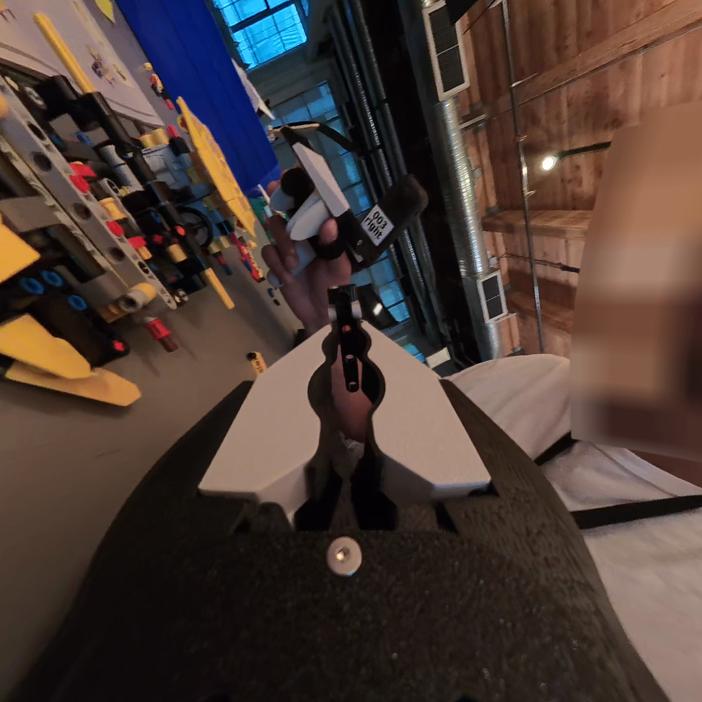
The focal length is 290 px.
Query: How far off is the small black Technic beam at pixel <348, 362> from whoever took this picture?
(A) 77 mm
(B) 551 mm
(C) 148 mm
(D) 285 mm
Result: C
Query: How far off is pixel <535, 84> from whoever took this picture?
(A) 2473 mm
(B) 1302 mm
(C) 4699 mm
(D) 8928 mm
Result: A
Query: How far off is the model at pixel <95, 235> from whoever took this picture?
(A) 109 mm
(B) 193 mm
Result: A
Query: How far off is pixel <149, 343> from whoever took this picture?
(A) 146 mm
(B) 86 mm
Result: A
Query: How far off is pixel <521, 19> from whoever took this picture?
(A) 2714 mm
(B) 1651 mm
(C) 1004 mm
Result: A
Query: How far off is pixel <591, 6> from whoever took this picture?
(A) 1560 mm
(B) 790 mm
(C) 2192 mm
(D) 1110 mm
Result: C
